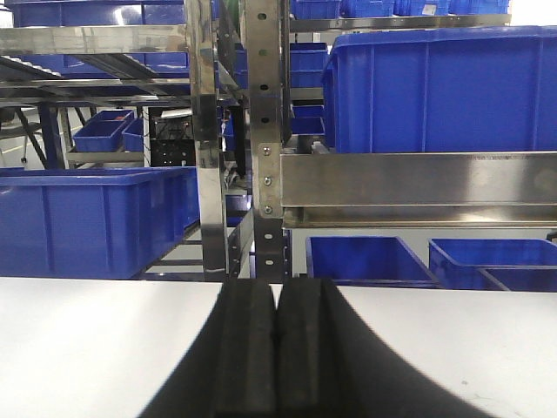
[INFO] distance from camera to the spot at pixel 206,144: 0.66m.
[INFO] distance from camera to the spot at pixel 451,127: 0.55m.
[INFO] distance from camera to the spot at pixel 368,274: 1.36m.
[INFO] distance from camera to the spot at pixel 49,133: 1.40m.
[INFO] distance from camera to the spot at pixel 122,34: 0.63m.
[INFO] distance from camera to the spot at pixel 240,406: 0.07m.
